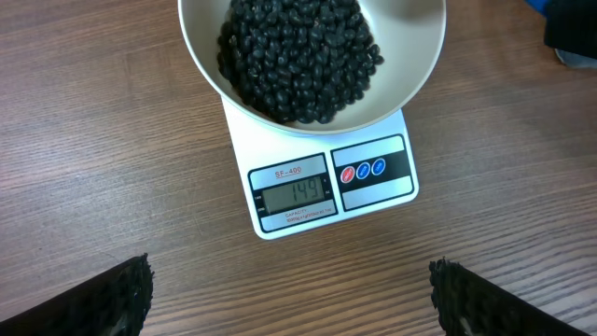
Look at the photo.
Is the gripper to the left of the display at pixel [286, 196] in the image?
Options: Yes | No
No
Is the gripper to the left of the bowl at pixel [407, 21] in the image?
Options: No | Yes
Yes
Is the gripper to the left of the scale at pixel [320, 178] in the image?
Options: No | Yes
Yes
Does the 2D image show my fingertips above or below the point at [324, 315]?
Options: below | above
above
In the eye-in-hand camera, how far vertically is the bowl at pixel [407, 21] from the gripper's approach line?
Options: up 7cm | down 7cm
up 7cm
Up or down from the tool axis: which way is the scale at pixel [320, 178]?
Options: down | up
down
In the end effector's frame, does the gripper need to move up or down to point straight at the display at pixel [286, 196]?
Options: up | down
down
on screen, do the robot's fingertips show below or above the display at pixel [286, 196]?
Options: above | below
below
